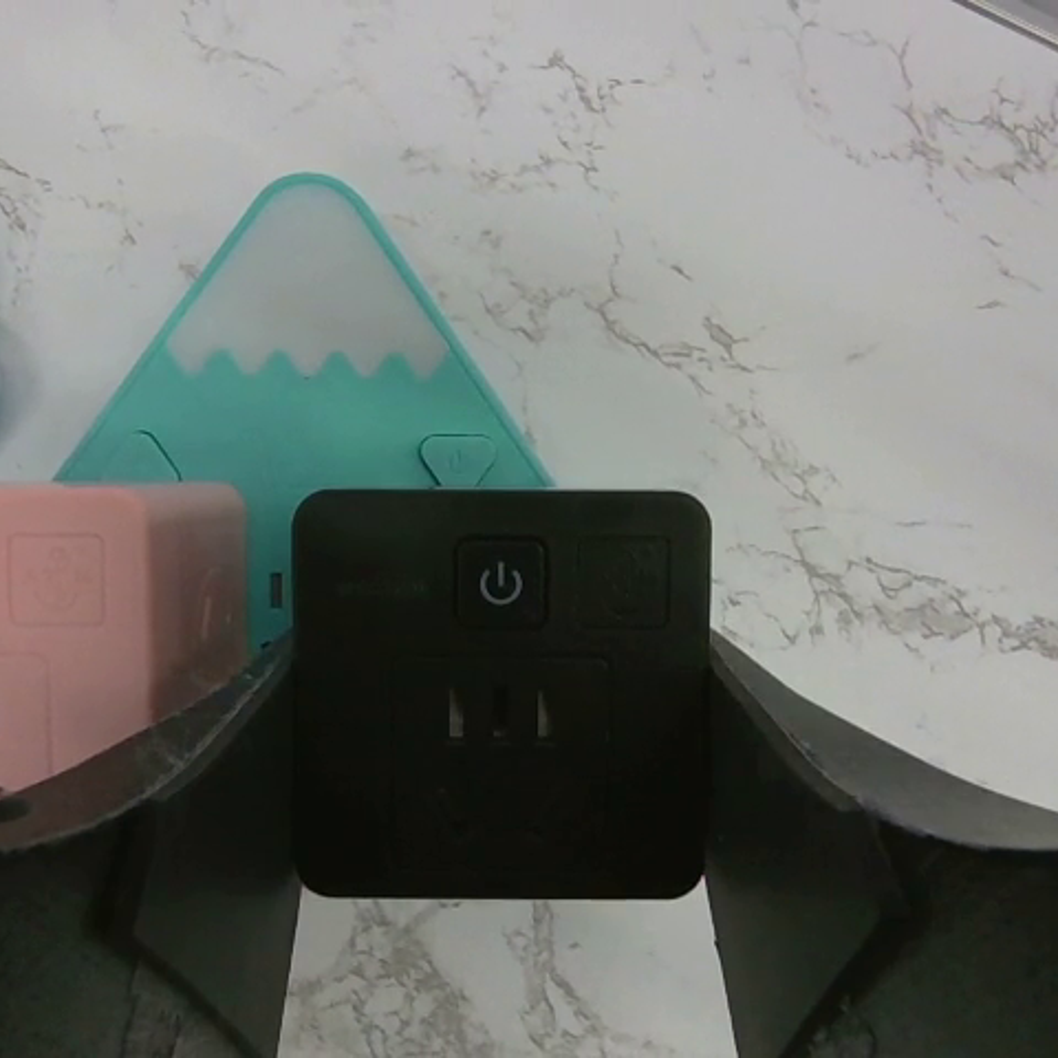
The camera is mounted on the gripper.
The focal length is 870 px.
Query: From the camera's view, compared with the pink socket cube seen at [7, 629], is the black cube socket right or left?
Result: right
Query: Based on the image, is the black cube socket more than 3.3 cm across? Answer yes or no.
Result: Yes.
